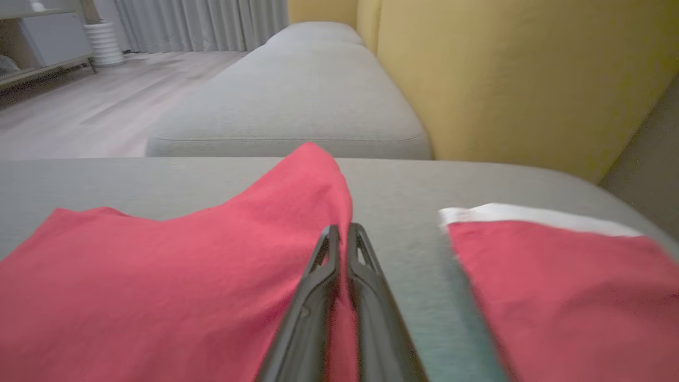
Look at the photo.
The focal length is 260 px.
Query: Now find how far the spot at pixel (411, 29) is from the spot at pixel (374, 185).
A: 26.6 in B: 5.8 in C: 16.0 in D: 9.6 in
Result: A
Query: Now find how far the spot at pixel (222, 26) is from the spot at pixel (511, 361).
A: 517.8 in B: 83.1 in C: 281.4 in D: 152.9 in
Result: D
Query: Now find how far the spot at pixel (618, 158) is from the spot at pixel (506, 322).
A: 69.3 in B: 38.6 in C: 21.5 in D: 124.4 in
Result: C
Query: For this photo, is the spot at pixel (511, 361) or the spot at pixel (222, 26) closer to the camera?
A: the spot at pixel (511, 361) B: the spot at pixel (222, 26)
Result: A
Query: Which is farther away in this picture, the spot at pixel (571, 187) or the spot at pixel (618, 158)?
A: the spot at pixel (618, 158) B: the spot at pixel (571, 187)
Result: A
Query: What depth does the camera see the spot at pixel (374, 185) at?
A: 16.7 in B: 10.7 in
Result: B
Query: Could you estimate how far the spot at pixel (411, 29) is from the camera?
A: 28.3 in B: 46.7 in
Result: A
